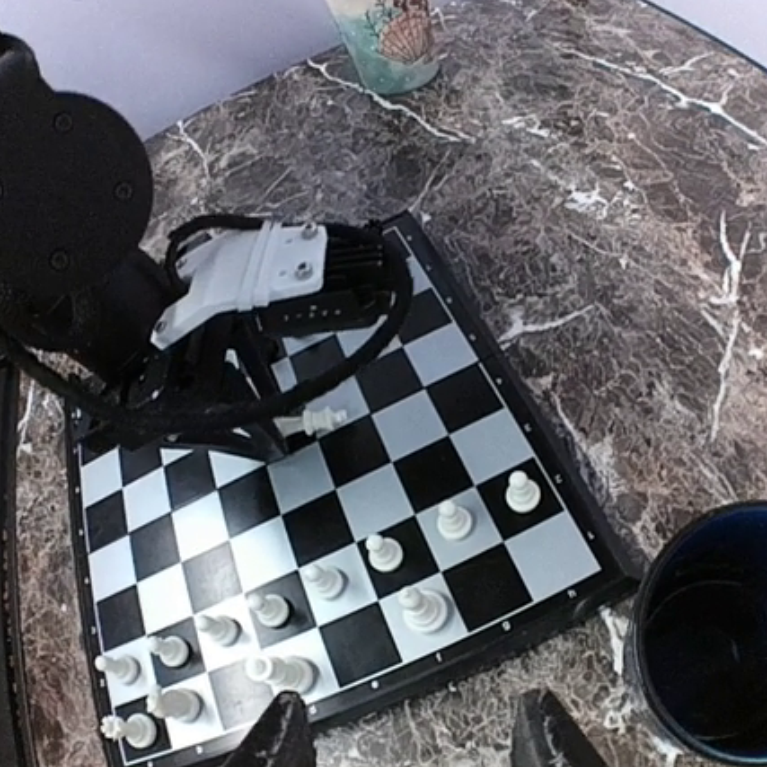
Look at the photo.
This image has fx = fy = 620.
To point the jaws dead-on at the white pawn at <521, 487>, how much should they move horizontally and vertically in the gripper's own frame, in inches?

1.9 inches to the right; 2.5 inches down

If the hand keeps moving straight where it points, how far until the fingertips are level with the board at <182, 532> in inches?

7.6 inches

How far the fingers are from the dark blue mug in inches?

8.3 inches

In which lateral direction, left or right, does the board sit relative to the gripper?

left

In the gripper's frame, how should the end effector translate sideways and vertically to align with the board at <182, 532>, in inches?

5.0 inches to the left; 4.4 inches down

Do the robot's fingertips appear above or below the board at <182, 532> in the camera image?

below

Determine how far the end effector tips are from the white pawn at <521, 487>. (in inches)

7.4 inches

